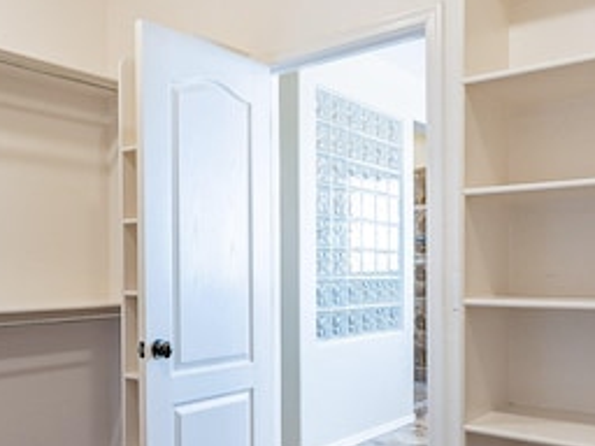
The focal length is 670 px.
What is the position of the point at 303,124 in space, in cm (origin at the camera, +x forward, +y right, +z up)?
(428, 1, 60)

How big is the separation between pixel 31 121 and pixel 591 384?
2.52 meters

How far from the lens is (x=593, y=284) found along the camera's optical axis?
2.12 meters

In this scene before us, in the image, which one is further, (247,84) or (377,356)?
(377,356)

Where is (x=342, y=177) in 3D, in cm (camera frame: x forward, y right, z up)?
(476, 28, 30)

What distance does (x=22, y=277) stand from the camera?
296 cm

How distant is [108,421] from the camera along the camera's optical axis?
3268 millimetres

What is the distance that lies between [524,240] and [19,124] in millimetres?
2195

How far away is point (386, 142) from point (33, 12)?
2.96m

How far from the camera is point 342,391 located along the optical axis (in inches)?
177

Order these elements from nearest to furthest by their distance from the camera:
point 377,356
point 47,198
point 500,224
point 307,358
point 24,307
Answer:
1. point 500,224
2. point 24,307
3. point 47,198
4. point 307,358
5. point 377,356

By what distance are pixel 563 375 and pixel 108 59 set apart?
2.64 metres

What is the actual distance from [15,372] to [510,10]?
8.06 feet

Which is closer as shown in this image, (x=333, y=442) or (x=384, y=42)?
(x=384, y=42)

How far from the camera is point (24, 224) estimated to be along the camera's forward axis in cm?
299

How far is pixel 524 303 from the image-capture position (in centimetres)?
185

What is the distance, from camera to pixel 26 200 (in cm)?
301

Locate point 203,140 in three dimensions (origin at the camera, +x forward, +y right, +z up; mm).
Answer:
(2537, -371, 306)

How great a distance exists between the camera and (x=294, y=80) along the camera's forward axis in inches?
165

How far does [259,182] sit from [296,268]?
143cm

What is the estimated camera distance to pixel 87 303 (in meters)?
3.10

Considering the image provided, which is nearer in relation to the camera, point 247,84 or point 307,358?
point 247,84

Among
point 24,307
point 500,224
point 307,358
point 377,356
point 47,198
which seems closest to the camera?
point 500,224
